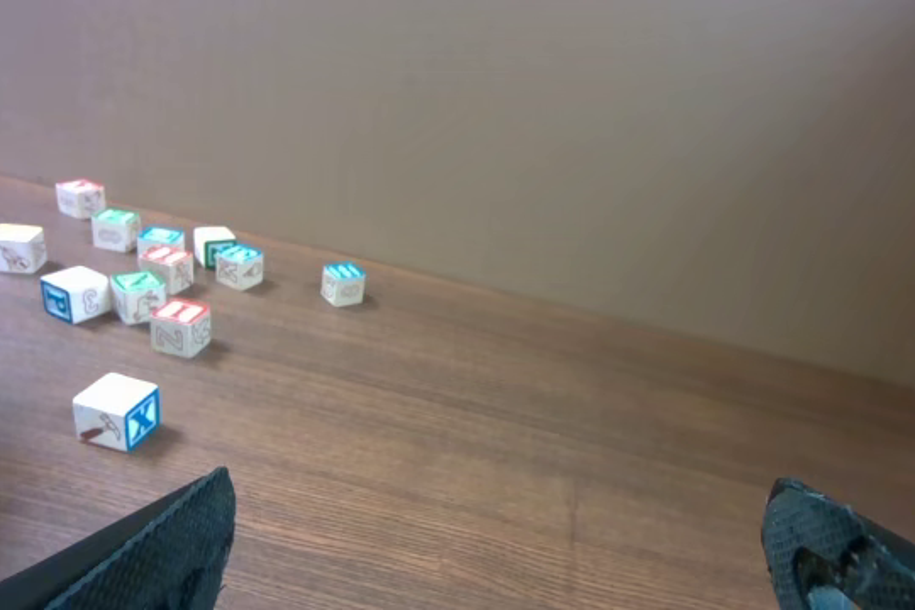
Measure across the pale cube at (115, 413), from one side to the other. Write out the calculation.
True size ≈ 3.9 cm
Opposite edges: (108, 446), (125, 377)
Size in pixels = sqrt((125 - 108)^2 + (446 - 377)^2) = 71 px
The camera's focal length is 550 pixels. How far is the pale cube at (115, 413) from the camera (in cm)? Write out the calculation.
Distance = focal length * true size / size in pixels = 550 * 3.9 / 71 = 30.2 cm
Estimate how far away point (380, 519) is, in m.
0.311
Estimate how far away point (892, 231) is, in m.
0.595
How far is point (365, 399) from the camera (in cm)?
40.6
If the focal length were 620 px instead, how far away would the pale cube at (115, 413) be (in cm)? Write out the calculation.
Distance = focal length * true size / size in pixels = 620 * 3.9 / 71 = 34.1 cm
